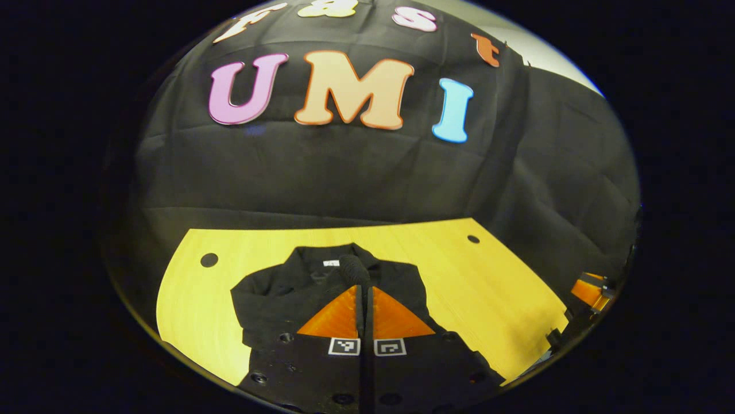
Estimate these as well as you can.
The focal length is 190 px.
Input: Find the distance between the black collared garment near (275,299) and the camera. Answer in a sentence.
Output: It's about 25.7 centimetres away.
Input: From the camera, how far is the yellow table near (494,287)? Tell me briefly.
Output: Around 34.3 centimetres.
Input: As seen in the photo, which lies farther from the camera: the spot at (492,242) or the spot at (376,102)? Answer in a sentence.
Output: That would be the spot at (492,242).
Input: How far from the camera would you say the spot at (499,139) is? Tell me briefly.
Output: Roughly 51.9 centimetres from the viewpoint.
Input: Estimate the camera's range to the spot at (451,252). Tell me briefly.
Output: Looks like 47.7 centimetres.
